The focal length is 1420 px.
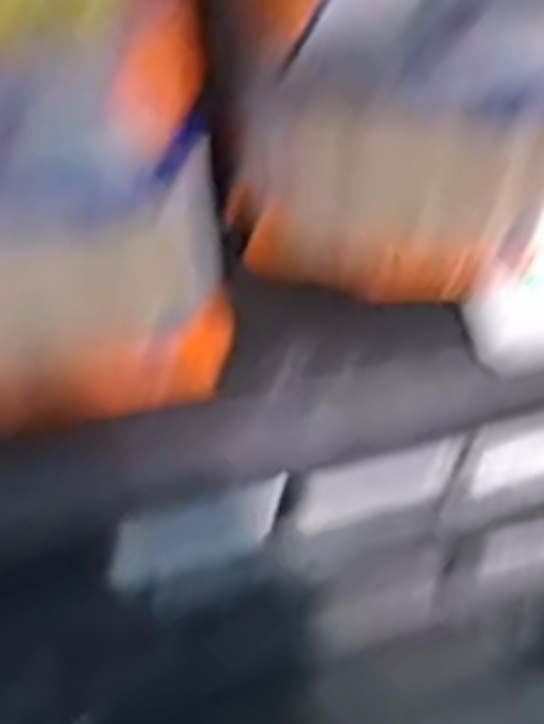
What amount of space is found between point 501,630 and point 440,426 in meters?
0.690

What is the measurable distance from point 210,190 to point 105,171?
0.093 meters

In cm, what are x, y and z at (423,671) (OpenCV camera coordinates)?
(14.6, 29.7, 134.3)

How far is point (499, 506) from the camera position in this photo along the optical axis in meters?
0.787

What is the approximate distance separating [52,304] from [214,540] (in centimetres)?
20.5

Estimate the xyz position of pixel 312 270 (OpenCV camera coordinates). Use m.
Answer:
(0.018, -0.041, 0.658)

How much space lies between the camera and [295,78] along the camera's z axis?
56.2 cm

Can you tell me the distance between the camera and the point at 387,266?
65.4 centimetres

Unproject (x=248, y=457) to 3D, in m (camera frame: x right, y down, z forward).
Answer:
(-0.011, 0.047, 0.688)

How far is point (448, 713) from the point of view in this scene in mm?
1339

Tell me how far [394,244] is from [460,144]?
0.245 feet

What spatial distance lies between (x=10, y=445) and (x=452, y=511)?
0.256 meters

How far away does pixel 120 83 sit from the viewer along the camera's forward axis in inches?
19.51

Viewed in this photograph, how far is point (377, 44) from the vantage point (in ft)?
1.766

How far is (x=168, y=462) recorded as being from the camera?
26.96 inches

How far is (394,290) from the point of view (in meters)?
0.666

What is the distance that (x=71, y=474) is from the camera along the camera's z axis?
2.230ft

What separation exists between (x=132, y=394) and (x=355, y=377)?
10.9cm
